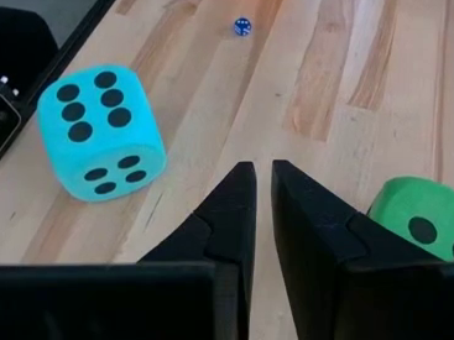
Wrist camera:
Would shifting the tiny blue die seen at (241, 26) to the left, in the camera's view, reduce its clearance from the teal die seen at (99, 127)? Yes.
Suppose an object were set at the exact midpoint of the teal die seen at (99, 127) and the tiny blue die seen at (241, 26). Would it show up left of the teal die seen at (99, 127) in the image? No.
